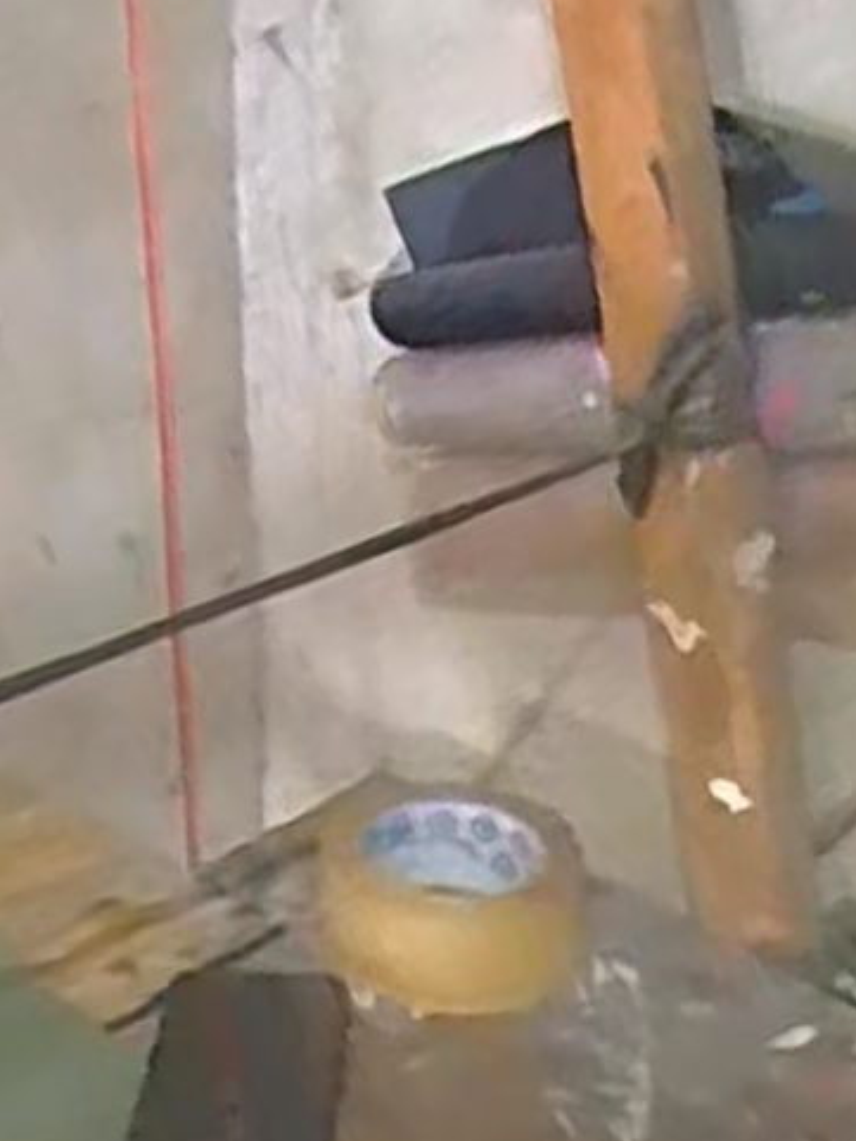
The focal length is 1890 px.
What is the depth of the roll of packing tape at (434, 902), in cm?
83.4
